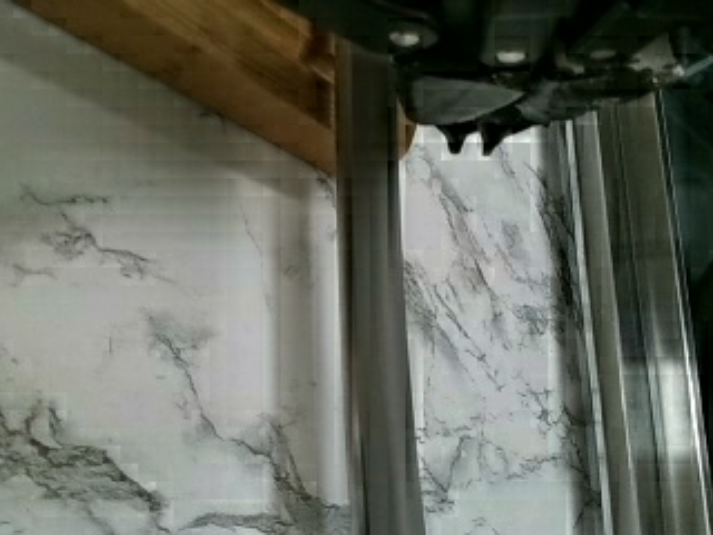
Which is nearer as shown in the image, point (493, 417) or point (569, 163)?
point (493, 417)

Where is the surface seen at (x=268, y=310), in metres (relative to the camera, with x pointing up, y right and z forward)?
(-0.012, -0.024, 0.191)

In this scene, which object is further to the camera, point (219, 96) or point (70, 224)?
point (219, 96)

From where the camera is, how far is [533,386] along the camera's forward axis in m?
0.296

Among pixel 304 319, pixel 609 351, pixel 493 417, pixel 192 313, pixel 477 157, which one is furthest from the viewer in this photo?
pixel 609 351

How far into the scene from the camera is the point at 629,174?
0.321 m

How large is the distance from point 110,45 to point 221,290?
6.5cm

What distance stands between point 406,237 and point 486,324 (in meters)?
0.057

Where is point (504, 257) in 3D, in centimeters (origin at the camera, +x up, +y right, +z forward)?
(0.4, 6.4, 29.5)

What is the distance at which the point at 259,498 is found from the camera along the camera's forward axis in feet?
0.587

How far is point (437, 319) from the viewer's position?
0.252m

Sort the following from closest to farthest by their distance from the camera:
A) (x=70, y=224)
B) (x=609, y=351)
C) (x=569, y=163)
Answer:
(x=70, y=224) → (x=609, y=351) → (x=569, y=163)

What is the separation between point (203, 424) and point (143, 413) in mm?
17

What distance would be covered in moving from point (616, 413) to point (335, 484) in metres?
0.168

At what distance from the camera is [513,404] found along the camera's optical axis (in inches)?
11.06

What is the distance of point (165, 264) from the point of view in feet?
0.554

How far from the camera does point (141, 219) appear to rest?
0.542 feet

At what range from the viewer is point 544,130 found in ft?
1.130

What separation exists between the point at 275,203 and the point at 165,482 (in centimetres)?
8.1

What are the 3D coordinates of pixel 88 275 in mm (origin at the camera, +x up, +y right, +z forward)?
(-2, -60, 153)

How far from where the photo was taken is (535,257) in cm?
31.6

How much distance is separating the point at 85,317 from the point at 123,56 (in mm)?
63
